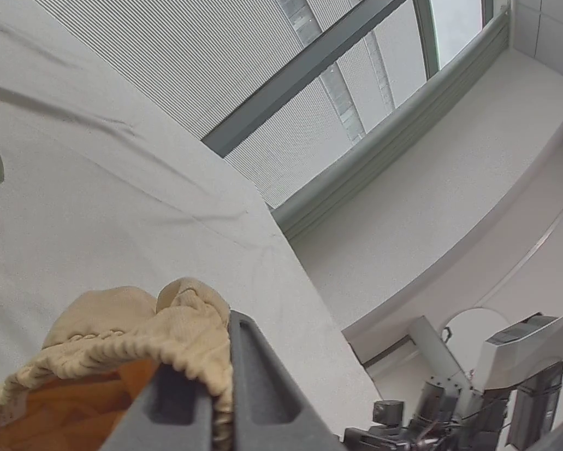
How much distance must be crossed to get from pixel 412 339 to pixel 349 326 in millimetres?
550

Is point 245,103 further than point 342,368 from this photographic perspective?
Yes

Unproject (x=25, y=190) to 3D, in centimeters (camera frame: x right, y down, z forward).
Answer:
(-30.4, -2.9, 25.1)

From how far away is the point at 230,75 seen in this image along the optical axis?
4.061ft

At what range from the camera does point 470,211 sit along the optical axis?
188.4 cm

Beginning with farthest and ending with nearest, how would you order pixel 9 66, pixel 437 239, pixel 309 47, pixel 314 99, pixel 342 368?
1. pixel 437 239
2. pixel 314 99
3. pixel 309 47
4. pixel 342 368
5. pixel 9 66

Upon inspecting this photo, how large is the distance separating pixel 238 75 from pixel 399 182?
1.431 metres

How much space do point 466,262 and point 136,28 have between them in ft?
9.369

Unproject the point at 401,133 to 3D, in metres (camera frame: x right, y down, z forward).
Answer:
(0.876, -0.619, 1.929)

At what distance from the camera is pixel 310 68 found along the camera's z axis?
1320 mm

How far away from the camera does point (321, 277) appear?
6.926ft

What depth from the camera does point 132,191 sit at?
1.561 ft

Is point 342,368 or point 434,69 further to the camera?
point 434,69

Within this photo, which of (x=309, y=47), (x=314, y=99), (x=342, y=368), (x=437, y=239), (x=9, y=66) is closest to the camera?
(x=9, y=66)

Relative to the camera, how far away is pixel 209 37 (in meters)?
1.034

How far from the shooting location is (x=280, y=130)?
1558 millimetres

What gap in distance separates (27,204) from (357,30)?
1.588m

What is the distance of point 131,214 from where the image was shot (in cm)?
43.5

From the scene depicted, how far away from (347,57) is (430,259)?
1.407 metres

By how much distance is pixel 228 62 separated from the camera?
1178 mm

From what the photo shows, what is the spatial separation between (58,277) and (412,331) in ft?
7.630

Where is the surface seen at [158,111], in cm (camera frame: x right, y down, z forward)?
(-46.4, -43.1, 95.0)
